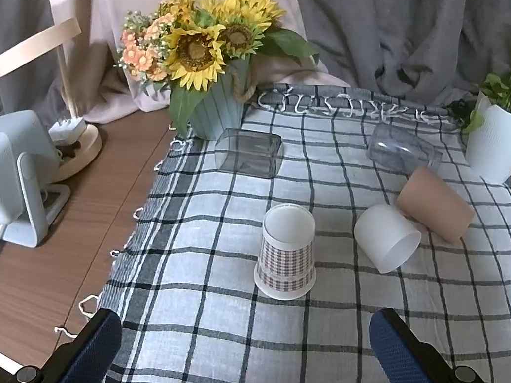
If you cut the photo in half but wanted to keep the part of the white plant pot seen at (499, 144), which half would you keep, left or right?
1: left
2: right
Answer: 2
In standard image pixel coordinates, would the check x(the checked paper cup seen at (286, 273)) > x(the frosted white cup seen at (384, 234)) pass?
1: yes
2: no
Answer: 2
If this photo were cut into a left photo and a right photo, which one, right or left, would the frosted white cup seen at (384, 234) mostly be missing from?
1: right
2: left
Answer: 2
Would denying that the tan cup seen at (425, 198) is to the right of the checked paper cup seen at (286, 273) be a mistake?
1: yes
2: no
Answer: 1
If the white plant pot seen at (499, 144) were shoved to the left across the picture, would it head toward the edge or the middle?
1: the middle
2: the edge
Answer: 1
